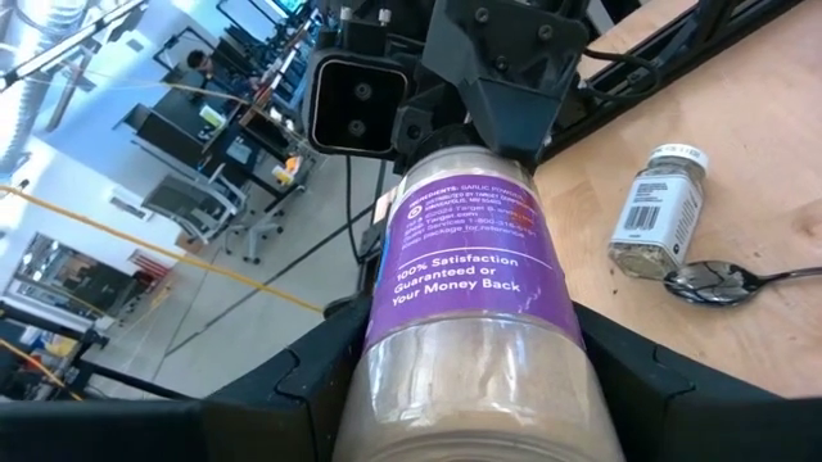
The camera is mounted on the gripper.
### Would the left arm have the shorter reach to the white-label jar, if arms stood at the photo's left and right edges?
No.

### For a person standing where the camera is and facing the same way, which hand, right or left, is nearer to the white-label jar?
Right.

